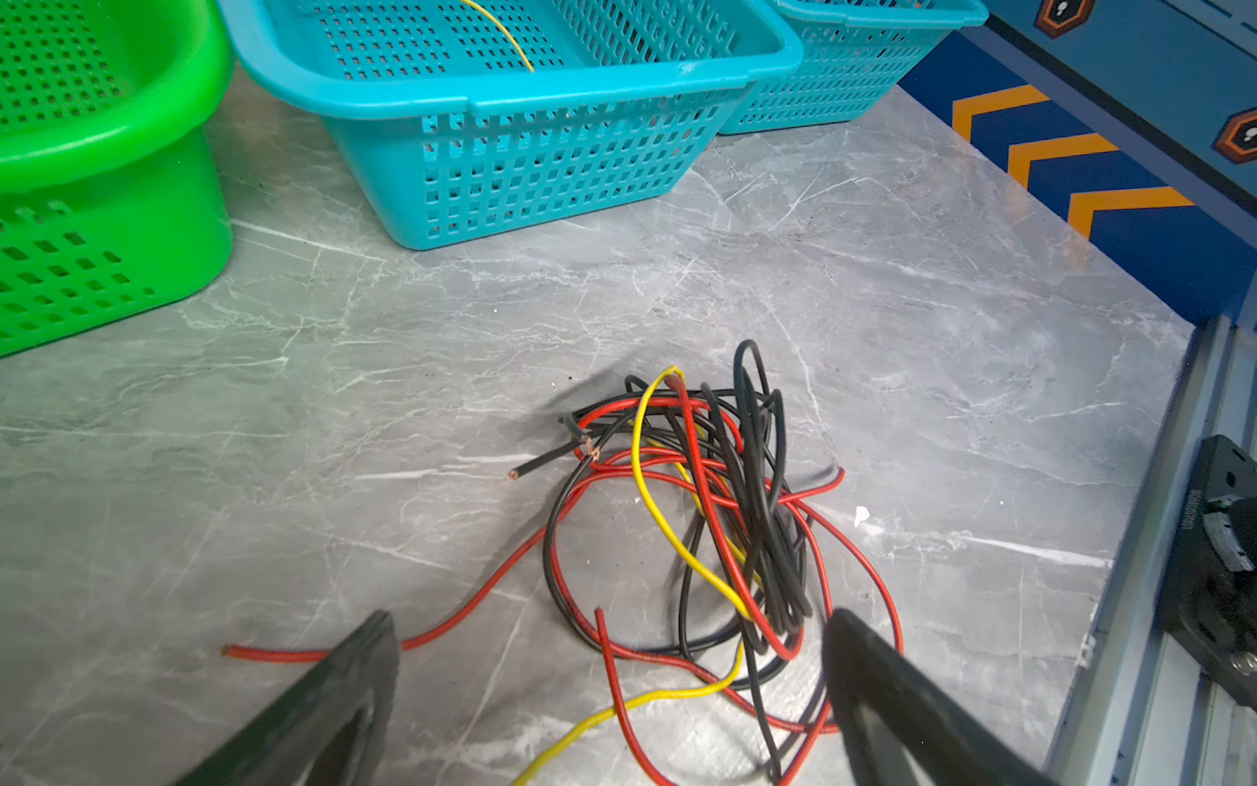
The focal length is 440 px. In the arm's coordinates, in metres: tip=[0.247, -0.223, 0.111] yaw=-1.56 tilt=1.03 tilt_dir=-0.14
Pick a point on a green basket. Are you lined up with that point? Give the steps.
Green basket: at (115, 72)
Where the gripper would land, going straight down: (555, 651)
Offset right in the image ≈ -0.270 m
Offset up in the image ≈ 0.264 m
Image right, in the arm's axes = (cos(yaw), sin(yaw)) = (cos(-1.56), sin(-1.56)) = (0.011, -1.000)
Image up, in the arm's axes = (-sin(yaw), cos(yaw)) = (1.000, 0.011)
Move = offset right · image right + offset up · image up = -0.270 · (0.011, -1.000) + 0.264 · (1.000, 0.011) = (0.261, 0.273) m
New position = tip + move = (0.247, -0.223) + (0.261, 0.273) = (0.508, 0.050) m
Distance to move = √(0.261² + 0.273²) = 0.378 m
Lined up (within 0.02 m)? 0.378 ≥ 0.02, so no
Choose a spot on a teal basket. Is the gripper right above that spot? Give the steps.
Teal basket: at (844, 67)
Where the gripper would land, going straight down: (555, 651)
Offset right in the image ≈ 0.191 m
Offset up in the image ≈ 0.374 m
Image right, in the arm's axes = (cos(yaw), sin(yaw)) = (cos(-1.56), sin(-1.56)) = (0.011, -1.000)
Image up, in the arm's axes = (-sin(yaw), cos(yaw)) = (1.000, 0.011)
Move = offset right · image right + offset up · image up = 0.191 · (0.011, -1.000) + 0.374 · (1.000, 0.011) = (0.376, -0.187) m
New position = tip + move = (0.247, -0.223) + (0.376, -0.187) = (0.623, -0.410) m
Distance to move = √(0.376² + (-0.187)²) = 0.420 m
Lined up (within 0.02 m)? 0.420 ≥ 0.02, so no
